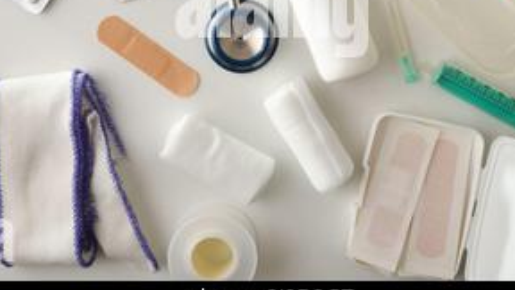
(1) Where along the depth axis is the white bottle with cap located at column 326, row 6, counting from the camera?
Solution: 26in
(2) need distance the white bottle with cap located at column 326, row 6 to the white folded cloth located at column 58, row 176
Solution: 7in
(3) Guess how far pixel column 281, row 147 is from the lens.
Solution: 27in
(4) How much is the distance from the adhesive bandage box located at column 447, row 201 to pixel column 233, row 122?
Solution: 5in
